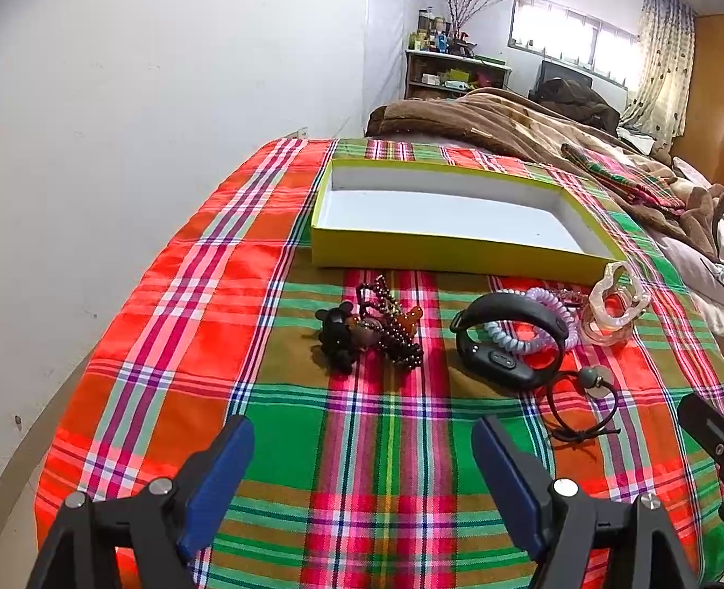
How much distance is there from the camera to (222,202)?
331 millimetres

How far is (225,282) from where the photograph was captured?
0.233 metres

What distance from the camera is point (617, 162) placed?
31.11 inches

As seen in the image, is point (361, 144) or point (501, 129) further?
point (501, 129)

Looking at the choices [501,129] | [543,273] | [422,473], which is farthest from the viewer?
[501,129]

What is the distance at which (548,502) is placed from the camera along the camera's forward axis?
6.0cm

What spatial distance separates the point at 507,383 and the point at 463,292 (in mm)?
81

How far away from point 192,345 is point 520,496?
0.194m

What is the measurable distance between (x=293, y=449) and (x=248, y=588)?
2.86 inches

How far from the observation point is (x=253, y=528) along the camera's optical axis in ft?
0.370

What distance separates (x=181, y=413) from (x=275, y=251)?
14.8 cm

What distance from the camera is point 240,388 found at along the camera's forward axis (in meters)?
0.169

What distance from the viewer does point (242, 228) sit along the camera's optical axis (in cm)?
28.8

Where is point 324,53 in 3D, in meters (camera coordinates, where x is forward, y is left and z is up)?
(1.182, 0.164, 1.086)

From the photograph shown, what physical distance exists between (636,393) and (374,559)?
20.3 centimetres

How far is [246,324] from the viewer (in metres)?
0.204

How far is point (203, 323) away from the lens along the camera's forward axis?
20.3 cm

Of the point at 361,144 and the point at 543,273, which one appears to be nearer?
the point at 543,273

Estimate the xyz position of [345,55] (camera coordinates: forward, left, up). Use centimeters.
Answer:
(132.0, 8.0, 118.9)

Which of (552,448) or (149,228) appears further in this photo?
(149,228)

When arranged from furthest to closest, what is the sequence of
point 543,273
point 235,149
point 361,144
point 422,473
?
point 235,149
point 361,144
point 543,273
point 422,473

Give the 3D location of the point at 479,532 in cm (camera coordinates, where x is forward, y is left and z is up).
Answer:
(11.3, -5.3, -10.4)

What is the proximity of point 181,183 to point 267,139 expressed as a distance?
419 mm
